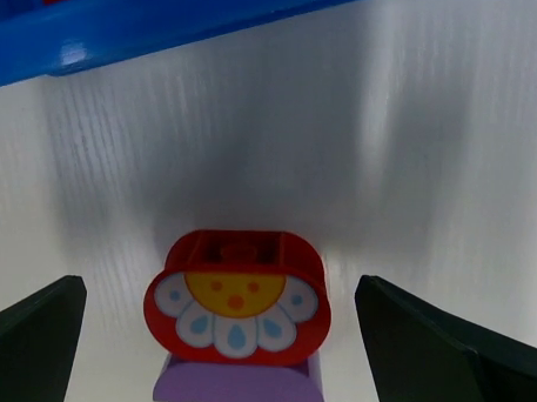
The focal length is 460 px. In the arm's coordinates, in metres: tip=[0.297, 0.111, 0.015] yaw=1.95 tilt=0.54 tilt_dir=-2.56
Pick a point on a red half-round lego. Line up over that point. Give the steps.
Red half-round lego: at (237, 296)
Spot straight below the gripper: (219, 285)
Offset right in the image ≈ 0.006 m
Offset up in the image ≈ -0.004 m
Image right, in the arm's axes = (cos(yaw), sin(yaw)) = (cos(1.95), sin(1.95)) = (-0.370, 0.929)
Image up, in the arm's axes = (-sin(yaw), cos(yaw)) = (-0.929, -0.370)
Move = offset right × image right + offset up × image up = 0.006 × (-0.370, 0.929) + (-0.004) × (-0.929, -0.370) = (0.001, 0.007) m
New position = tip + move = (0.297, 0.111) + (0.001, 0.007) = (0.298, 0.118) m
Length of the move = √(0.001² + 0.007²) = 0.007 m
Lined up already (within 0.02 m)? 0.007 < 0.02, so yes
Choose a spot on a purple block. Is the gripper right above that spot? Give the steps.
Purple block: at (261, 388)
Spot straight below the gripper: (219, 285)
Offset right in the image ≈ 0.015 m
Offset up in the image ≈ -0.040 m
Image right, in the arm's axes = (cos(yaw), sin(yaw)) = (cos(1.95), sin(1.95)) = (-0.370, 0.929)
Image up, in the arm's axes = (-sin(yaw), cos(yaw)) = (-0.929, -0.370)
Move = offset right × image right + offset up × image up = 0.015 × (-0.370, 0.929) + (-0.040) × (-0.929, -0.370) = (0.032, 0.029) m
New position = tip + move = (0.297, 0.111) + (0.032, 0.029) = (0.329, 0.140) m
Length of the move = √(0.032² + 0.029²) = 0.043 m
Lined up (within 0.02 m)? 0.043 ≥ 0.02, so no
